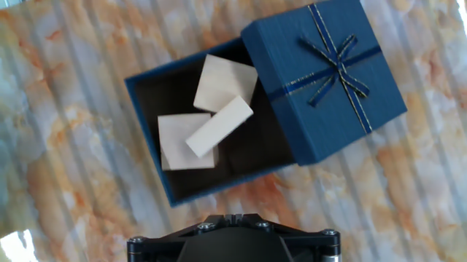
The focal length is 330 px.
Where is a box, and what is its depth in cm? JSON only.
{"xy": [299, 128], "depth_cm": 32.6}
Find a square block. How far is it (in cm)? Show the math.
Pixel: (229, 76)
Edge pixels: (200, 80), (251, 94)
Size in the image = √((251 − 200)² + (94 − 80)²) = 53 px
Actual size ≈ 5.8 cm
Distance = focal length × actual size / size in the image = 330 × 5.8 / 53 = 36.1 cm
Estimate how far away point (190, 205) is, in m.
0.428
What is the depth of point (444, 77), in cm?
41.2
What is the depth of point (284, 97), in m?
0.327
